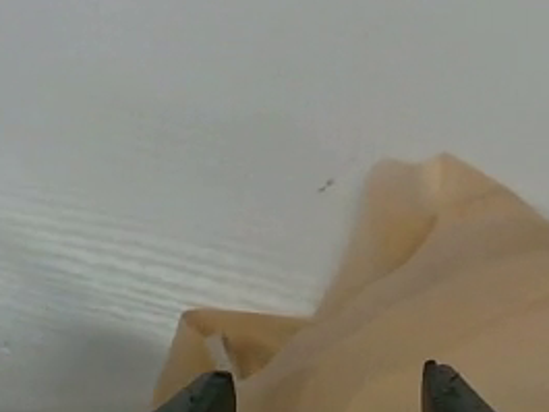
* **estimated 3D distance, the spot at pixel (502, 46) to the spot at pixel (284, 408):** 14 cm.
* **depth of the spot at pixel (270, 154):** 28 cm.
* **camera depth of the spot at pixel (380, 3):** 28 cm.
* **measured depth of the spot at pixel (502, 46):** 27 cm.
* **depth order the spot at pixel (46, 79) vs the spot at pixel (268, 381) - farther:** The spot at pixel (46, 79).
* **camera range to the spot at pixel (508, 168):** 26 cm.
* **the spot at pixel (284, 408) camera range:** 25 cm.
